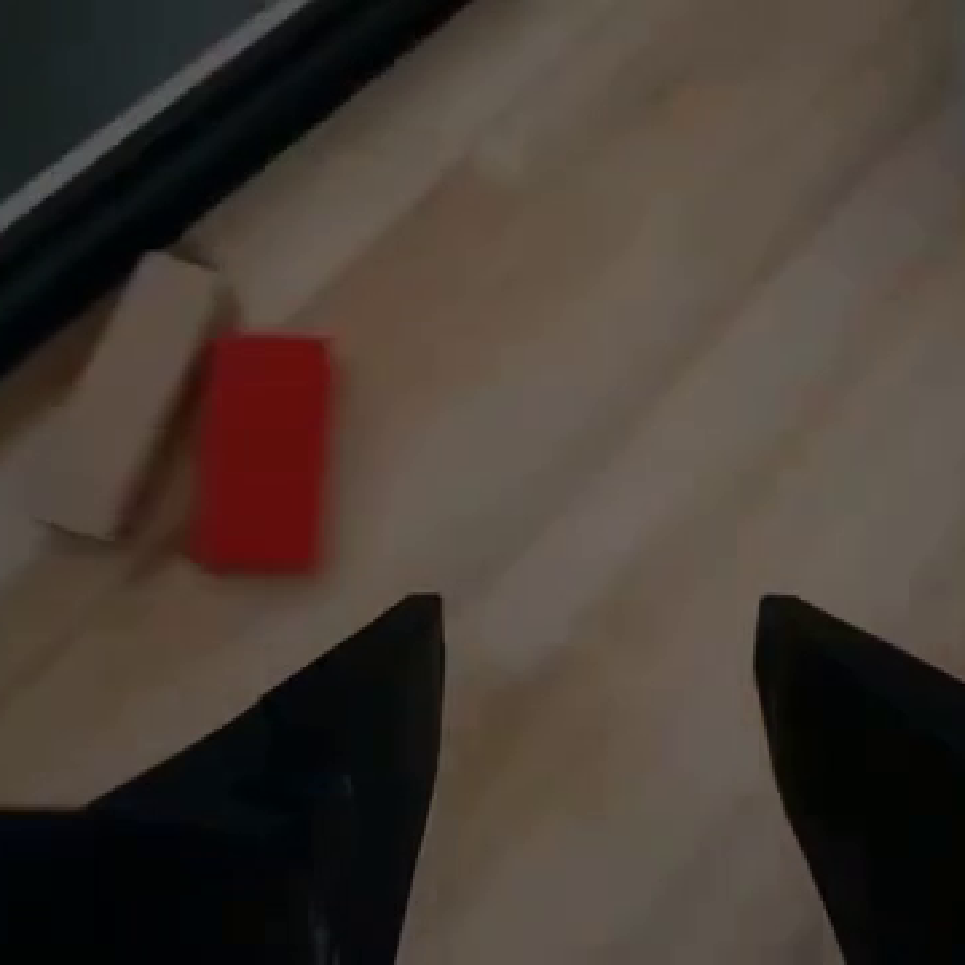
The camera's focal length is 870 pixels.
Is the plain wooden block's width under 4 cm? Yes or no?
Yes
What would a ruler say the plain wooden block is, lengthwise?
Around 7.7 cm
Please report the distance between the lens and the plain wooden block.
Around 22.0 cm
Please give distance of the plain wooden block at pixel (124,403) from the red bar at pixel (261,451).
Around 3.8 cm
